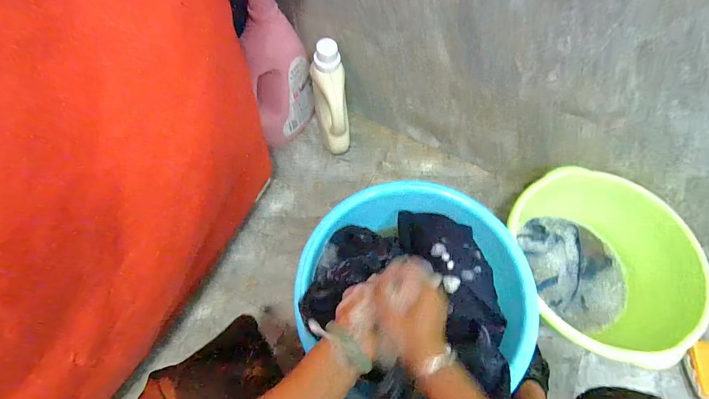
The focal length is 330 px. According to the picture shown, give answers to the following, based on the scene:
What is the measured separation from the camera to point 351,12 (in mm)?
692

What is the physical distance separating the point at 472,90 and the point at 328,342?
596 mm

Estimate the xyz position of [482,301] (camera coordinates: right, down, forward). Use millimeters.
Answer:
(194, 155, 496)

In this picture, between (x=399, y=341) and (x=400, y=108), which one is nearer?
(x=399, y=341)

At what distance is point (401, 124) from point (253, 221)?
478 mm

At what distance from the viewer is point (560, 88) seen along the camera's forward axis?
59.9 cm

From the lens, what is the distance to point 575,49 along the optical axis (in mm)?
532

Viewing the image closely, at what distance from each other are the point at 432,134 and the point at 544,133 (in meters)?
0.268

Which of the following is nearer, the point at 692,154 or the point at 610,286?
the point at 692,154

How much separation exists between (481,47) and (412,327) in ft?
1.738

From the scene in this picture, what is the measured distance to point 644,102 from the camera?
0.548 metres

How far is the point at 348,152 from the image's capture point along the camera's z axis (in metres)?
0.933

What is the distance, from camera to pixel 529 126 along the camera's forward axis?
695mm

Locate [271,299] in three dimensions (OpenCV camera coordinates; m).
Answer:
(-0.193, 0.232, 0.754)

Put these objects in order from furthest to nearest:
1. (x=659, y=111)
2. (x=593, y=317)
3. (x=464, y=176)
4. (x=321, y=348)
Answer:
(x=464, y=176) → (x=593, y=317) → (x=659, y=111) → (x=321, y=348)

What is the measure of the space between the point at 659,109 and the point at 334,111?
1.980 ft

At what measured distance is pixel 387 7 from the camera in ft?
2.107

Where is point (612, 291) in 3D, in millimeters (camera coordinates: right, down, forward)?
(586, 209, 742)

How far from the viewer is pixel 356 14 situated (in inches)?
27.17

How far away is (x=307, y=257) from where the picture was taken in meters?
0.523

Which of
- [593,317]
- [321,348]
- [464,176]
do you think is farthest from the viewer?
[464,176]

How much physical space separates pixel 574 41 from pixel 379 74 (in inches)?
16.00
